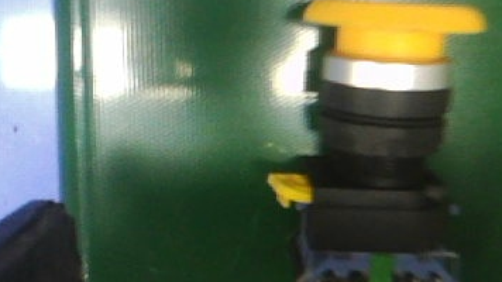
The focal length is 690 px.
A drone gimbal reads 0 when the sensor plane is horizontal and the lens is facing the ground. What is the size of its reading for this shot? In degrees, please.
~9 deg.
